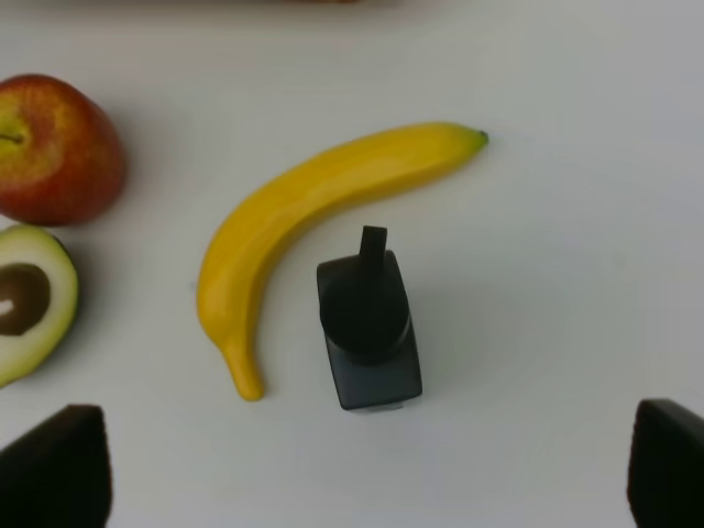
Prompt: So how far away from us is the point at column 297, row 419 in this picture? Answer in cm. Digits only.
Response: 36.4

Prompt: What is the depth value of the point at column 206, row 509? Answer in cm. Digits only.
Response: 35.3

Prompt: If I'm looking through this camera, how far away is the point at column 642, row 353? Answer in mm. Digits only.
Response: 366

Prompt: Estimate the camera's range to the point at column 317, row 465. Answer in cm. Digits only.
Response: 35.7

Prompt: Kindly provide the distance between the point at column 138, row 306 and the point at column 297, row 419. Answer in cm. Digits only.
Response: 11.3

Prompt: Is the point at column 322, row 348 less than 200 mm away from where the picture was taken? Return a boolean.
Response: false

